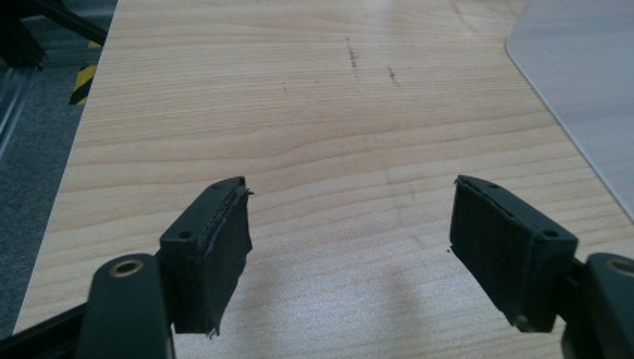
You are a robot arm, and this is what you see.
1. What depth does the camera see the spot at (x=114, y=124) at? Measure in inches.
About 7 in.
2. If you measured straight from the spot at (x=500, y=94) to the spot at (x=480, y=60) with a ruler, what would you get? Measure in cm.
My estimate is 3 cm.
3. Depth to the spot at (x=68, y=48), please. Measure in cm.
I'd say 118 cm.
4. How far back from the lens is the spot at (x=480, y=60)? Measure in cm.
The depth is 20 cm.
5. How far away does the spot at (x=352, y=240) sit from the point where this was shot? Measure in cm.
Depth: 14 cm.
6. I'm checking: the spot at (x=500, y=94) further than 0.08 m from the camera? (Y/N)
Y.
